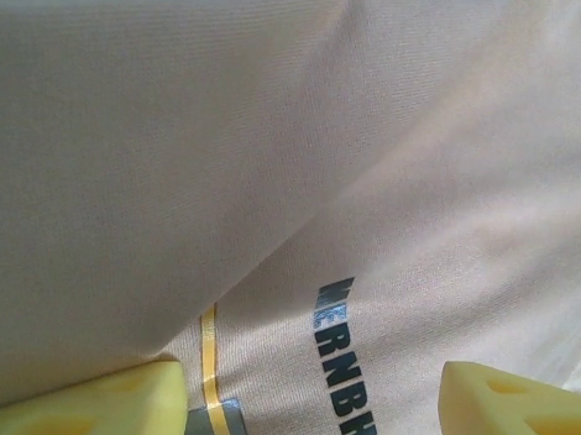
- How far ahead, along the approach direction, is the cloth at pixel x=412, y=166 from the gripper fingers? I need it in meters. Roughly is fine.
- roughly 0.03 meters
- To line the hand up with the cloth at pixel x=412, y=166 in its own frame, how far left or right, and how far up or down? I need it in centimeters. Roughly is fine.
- 2 centimeters to the right / 3 centimeters up
